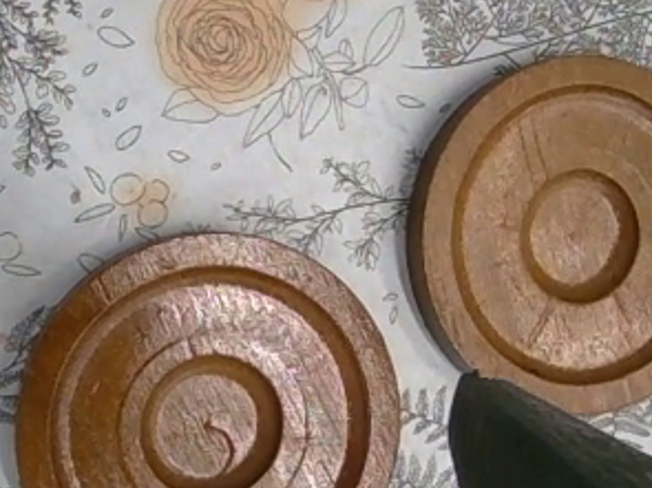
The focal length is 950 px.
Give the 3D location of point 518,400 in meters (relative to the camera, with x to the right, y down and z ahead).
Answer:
(0.025, 0.021, 0.132)

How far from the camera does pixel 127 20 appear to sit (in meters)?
0.261

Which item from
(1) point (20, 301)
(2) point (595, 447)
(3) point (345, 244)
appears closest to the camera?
(2) point (595, 447)

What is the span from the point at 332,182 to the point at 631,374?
112 millimetres

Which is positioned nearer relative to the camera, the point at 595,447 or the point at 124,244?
the point at 595,447

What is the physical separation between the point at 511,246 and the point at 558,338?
0.032 metres

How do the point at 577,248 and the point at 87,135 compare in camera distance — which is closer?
the point at 87,135

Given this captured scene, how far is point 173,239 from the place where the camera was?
0.257 meters

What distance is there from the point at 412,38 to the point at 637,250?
0.097 m

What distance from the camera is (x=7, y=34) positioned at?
249mm

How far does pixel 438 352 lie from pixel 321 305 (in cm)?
4.6

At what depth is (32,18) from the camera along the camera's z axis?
25.1cm

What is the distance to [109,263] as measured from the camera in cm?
25.4

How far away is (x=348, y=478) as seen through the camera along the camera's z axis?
27.7 cm

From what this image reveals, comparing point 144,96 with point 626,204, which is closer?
point 144,96

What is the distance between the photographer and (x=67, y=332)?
246 millimetres

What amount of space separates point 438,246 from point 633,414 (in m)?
0.094

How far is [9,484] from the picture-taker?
25.1 centimetres

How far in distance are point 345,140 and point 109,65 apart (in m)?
0.072

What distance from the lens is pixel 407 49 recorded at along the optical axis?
29.1cm

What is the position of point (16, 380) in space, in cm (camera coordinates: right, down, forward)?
(-8.5, 3.8, 25.1)

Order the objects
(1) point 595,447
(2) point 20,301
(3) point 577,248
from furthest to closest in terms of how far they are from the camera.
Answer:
(3) point 577,248 > (2) point 20,301 > (1) point 595,447

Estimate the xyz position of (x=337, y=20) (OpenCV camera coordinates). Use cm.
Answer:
(0.2, -6.5, 28.3)
